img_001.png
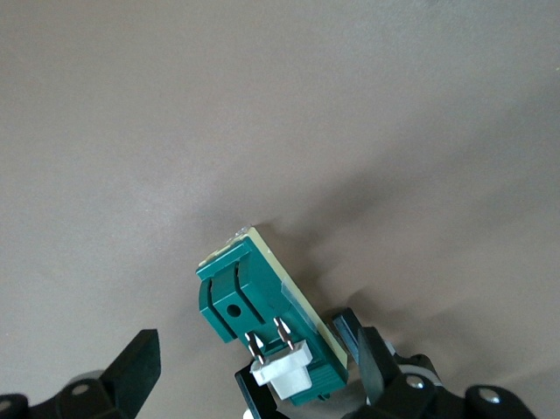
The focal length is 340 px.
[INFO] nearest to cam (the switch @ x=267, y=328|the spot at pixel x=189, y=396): the switch @ x=267, y=328
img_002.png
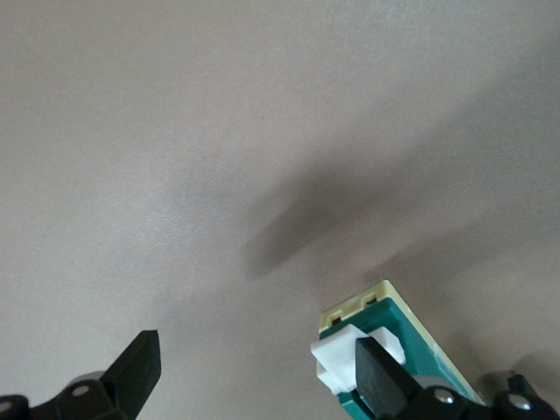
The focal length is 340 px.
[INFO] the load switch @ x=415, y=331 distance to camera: 6.5 in
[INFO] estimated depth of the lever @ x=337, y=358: 5.9 in
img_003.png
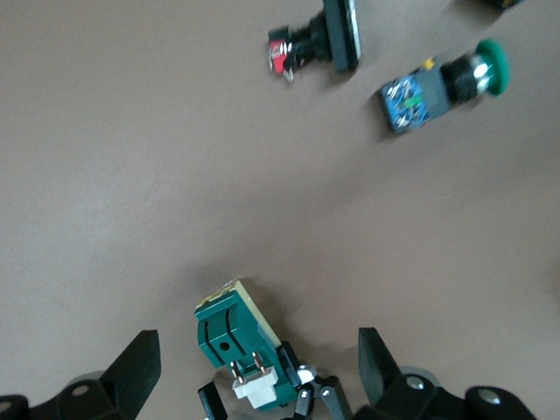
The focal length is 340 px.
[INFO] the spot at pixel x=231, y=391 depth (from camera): 13.7 in
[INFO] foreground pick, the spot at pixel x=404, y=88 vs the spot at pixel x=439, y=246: the spot at pixel x=404, y=88
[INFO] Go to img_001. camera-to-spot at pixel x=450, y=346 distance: 9.1 in
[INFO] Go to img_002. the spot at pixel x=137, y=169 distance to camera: 7.3 in
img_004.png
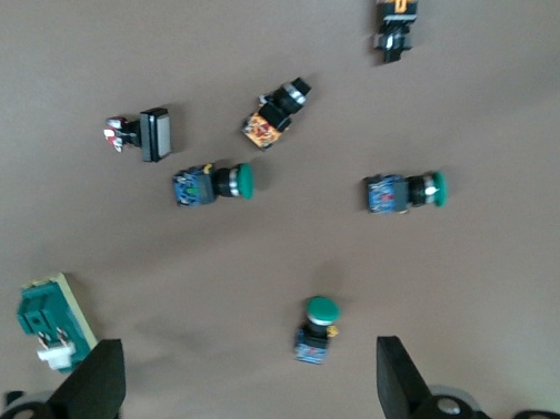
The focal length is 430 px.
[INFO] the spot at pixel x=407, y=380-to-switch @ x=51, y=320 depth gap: 14.3 in
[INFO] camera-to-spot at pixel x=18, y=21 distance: 15.9 in
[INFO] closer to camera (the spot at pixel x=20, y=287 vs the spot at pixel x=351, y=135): the spot at pixel x=351, y=135
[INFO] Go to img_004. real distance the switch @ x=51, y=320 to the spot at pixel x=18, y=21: 12.5 in
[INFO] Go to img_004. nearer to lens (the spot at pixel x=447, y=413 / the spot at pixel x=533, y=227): the spot at pixel x=447, y=413
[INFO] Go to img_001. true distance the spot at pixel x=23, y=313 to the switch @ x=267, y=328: 9.2 in
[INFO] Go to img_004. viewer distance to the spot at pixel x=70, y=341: 19.9 in
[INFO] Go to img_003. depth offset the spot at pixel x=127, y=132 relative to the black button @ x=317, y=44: 2.1 in
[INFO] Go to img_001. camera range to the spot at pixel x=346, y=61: 7.6 in
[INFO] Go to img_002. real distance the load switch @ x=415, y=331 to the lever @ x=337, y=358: 1.7 in
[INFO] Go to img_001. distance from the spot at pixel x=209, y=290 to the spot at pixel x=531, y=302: 8.0 in
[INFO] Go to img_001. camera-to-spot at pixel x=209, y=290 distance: 8.3 in
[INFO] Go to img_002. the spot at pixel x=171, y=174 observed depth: 7.2 in
